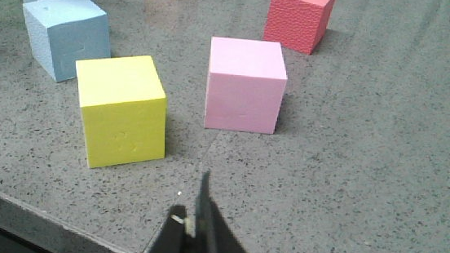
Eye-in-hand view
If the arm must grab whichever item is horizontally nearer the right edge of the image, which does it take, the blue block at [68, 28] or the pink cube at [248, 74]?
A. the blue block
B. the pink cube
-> B.
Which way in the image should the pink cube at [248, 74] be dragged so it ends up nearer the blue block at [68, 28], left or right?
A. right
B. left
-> B.
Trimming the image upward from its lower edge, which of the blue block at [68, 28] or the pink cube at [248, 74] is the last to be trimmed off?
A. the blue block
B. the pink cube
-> A.
